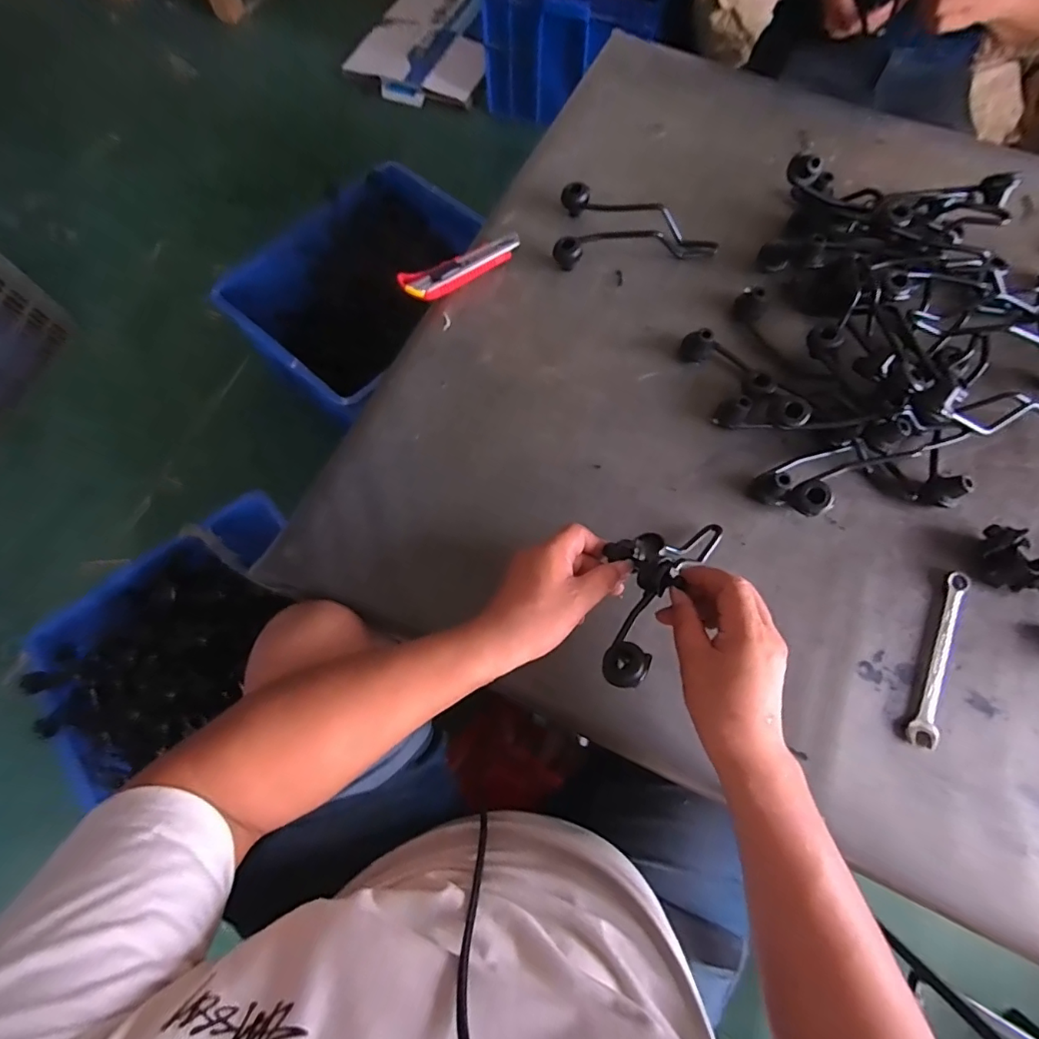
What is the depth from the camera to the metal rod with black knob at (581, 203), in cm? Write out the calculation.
Edges: (560, 195), (718, 245)
Physical span across the view ~ 20.3 cm
Span in pixels = sqrt((718 - 560)**2 + (245 - 195)**2) = 166 px
Focal length ~ 500 px
Depth = focal length * physical span / span in pixels = 500 * 20.3 / 166 = 61.1 cm
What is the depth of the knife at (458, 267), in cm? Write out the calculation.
Edges: (397, 285), (520, 241)
Physical span across the view ~ 15.4 cm
Span in pixels = sqrt((520 - 397)**2 + (285 - 241)**2) = 131 px
Depth = focal length * physical span / span in pixels = 500 * 15.4 / 131 = 58.8 cm
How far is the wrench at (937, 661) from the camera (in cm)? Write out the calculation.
Edges: (965, 574), (918, 747)
Physical span across the view ~ 16.2 cm
Span in pixels = sqrt((965 - 918)**2 + (747 - 574)**2) = 179 px
Depth = focal length * physical span / span in pixels = 500 * 16.2 / 179 = 45.3 cm
